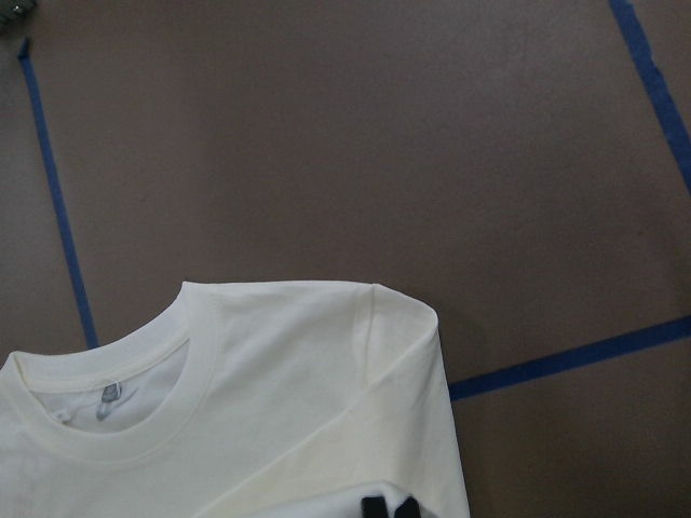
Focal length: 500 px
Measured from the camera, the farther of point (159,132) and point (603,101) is point (159,132).
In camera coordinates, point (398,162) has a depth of 30.0 cm.
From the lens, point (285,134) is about 32.3 cm away.
